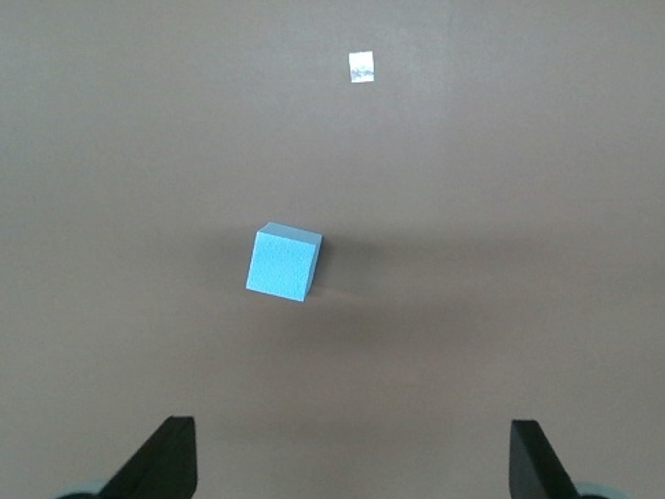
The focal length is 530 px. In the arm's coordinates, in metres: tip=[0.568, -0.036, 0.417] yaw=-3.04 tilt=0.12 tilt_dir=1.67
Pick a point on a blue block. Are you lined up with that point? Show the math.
Blue block: at (285, 250)
Where the gripper would land: (379, 205)
Gap right in the image ≈ -0.093 m
Gap up in the image ≈ -0.034 m
Image right, in the arm's axes = (cos(yaw), sin(yaw)) = (cos(-3.04), sin(-3.04)) = (-0.995, -0.101)
Image up, in the arm's axes = (-sin(yaw), cos(yaw)) = (0.101, -0.995)
Move = gap right × image right + gap up × image up = -0.093 × (-0.995, -0.101) + (-0.034) × (0.101, -0.995) = (0.089, 0.043) m
New position = tip + move = (0.568, -0.036) + (0.089, 0.043) = (0.657, 0.007) m
Distance to move = √(0.089² + 0.043²) = 0.099 m
Lined up (within 0.02 m)? 0.099 ≥ 0.02, so no
